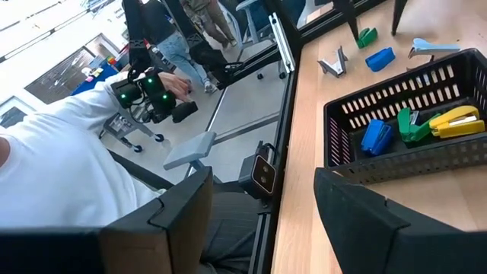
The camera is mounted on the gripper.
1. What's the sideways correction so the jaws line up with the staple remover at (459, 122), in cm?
right: 19.9
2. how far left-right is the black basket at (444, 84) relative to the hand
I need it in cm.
right: 20.1
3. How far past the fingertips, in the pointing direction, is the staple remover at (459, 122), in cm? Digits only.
13.2
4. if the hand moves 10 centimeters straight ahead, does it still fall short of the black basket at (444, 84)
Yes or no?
Yes.
